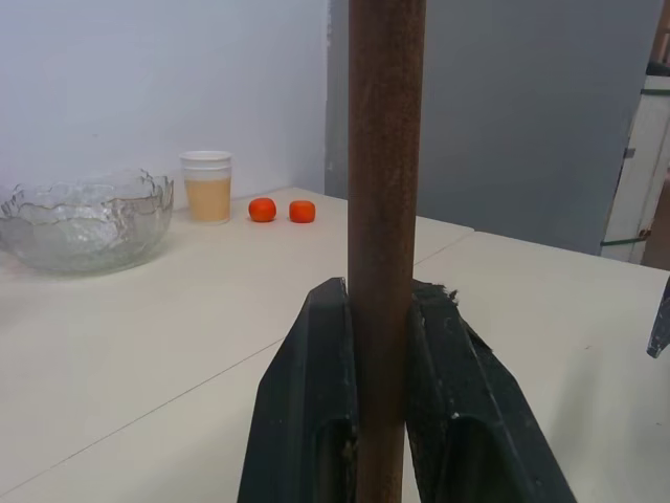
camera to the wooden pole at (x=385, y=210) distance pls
2.8 inches

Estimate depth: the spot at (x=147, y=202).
18.0 inches

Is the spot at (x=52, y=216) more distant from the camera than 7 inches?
yes

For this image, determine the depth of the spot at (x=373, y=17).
2.6 inches

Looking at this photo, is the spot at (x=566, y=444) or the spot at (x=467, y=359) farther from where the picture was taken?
the spot at (x=566, y=444)

